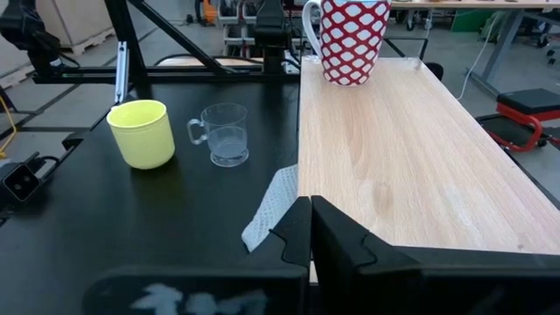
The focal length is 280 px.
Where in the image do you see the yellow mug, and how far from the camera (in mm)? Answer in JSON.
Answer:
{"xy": [143, 131], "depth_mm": 420}

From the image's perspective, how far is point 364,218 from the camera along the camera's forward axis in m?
0.208

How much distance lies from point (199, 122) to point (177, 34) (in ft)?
1.166

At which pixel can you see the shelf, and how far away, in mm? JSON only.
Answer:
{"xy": [395, 157], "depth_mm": 263}

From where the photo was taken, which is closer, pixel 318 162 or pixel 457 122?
pixel 318 162

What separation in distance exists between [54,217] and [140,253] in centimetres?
15.6

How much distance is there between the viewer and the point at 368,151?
0.888ft

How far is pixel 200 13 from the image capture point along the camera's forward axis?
402.1 cm

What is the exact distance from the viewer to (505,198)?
8.71 inches

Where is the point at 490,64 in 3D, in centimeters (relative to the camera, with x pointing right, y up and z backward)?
(249.9, 112.5, -333.6)

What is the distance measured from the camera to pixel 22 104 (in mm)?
2581

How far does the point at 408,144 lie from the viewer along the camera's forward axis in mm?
279

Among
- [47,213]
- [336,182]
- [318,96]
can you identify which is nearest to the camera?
[336,182]

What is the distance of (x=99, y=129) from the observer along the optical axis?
56.9 cm

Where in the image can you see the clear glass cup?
(222, 132)

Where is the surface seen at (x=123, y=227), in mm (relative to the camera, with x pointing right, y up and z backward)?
(-215, -93, -379)

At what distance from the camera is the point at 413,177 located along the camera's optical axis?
0.242m

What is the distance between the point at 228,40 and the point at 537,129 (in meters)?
2.361

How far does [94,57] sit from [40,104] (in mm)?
1082

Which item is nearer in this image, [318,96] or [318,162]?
[318,162]
